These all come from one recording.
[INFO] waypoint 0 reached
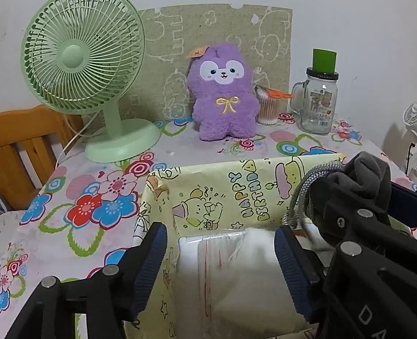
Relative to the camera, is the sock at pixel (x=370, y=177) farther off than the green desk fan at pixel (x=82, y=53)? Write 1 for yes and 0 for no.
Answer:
0
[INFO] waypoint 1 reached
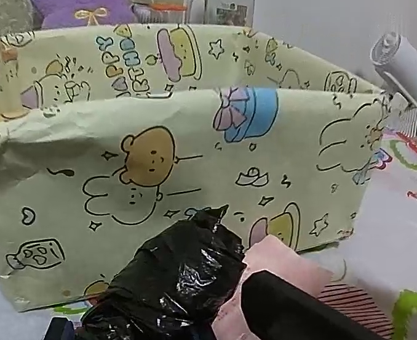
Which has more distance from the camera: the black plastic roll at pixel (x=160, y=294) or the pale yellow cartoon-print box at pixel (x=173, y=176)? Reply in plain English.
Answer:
The pale yellow cartoon-print box is further away.
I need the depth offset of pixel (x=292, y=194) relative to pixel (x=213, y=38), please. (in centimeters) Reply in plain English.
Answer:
Around -10.4 centimeters, I think.
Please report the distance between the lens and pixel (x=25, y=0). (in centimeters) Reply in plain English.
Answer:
Estimated at 51.4 centimeters.
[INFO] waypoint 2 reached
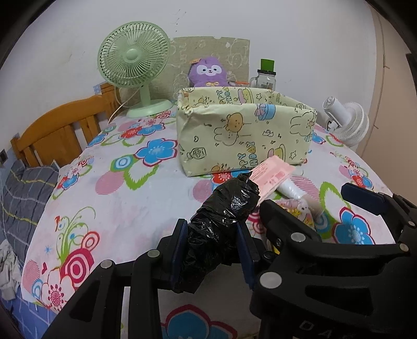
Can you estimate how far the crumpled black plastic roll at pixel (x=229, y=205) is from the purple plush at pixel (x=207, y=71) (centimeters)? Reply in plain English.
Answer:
Around 53.8 centimeters, point to point.
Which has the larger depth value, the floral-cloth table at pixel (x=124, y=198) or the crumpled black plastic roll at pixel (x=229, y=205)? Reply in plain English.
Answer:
That's the floral-cloth table.
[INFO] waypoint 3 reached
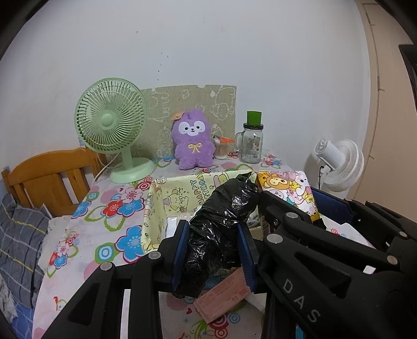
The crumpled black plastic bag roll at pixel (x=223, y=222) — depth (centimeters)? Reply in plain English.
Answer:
It's about 11.2 centimeters away.
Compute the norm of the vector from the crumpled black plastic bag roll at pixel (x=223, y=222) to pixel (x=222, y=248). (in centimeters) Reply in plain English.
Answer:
I'd say 1.8 centimeters.
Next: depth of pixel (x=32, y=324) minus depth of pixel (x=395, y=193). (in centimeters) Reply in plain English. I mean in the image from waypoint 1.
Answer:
Approximately -15.3 centimeters.
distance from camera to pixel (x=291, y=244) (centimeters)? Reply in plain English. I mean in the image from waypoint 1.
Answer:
Roughly 19.9 centimeters from the viewpoint.
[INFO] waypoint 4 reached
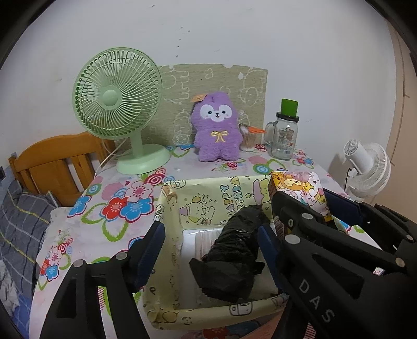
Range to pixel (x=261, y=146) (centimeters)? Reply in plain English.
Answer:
It's 54.4 centimeters away.
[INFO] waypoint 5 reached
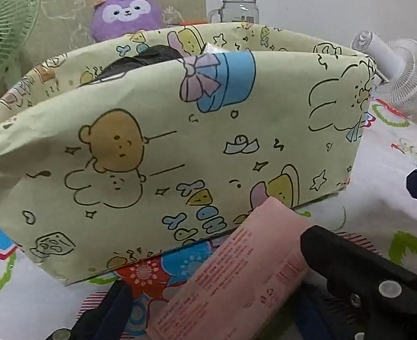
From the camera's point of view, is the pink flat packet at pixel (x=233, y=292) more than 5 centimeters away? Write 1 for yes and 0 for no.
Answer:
1
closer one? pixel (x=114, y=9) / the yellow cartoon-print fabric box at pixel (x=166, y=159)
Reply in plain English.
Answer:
Going with the yellow cartoon-print fabric box at pixel (x=166, y=159).
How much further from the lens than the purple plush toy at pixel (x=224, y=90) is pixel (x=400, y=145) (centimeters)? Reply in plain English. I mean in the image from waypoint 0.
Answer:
Pixel (x=400, y=145) is farther by 24.8 centimeters.
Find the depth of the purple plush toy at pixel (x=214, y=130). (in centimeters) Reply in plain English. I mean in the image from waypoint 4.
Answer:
Close to 41.7 centimeters.
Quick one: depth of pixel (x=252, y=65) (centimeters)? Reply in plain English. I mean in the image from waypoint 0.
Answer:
Its depth is about 49.8 centimeters.
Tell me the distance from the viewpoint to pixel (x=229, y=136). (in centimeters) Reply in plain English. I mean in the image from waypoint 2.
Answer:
It's about 18.5 centimeters away.
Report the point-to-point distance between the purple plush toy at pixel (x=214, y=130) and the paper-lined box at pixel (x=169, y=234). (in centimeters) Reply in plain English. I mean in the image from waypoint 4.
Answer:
Approximately 32.6 centimeters.
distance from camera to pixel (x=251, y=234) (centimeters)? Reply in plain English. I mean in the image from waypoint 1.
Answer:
Looks like 18.0 centimeters.
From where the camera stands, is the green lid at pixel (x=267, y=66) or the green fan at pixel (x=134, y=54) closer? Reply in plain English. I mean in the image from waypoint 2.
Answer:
Pretty sure it's the green fan.
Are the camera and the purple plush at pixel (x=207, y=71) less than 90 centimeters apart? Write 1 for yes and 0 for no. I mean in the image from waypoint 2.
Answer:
1
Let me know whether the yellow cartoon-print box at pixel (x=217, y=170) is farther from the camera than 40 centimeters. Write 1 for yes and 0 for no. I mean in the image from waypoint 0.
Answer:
0
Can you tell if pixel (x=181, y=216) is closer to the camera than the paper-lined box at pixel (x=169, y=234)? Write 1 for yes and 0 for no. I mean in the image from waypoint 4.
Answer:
0
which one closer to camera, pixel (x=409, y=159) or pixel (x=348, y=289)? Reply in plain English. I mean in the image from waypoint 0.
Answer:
Closer: pixel (x=348, y=289)
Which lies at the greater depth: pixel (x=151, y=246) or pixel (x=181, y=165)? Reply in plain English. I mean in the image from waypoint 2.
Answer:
pixel (x=181, y=165)
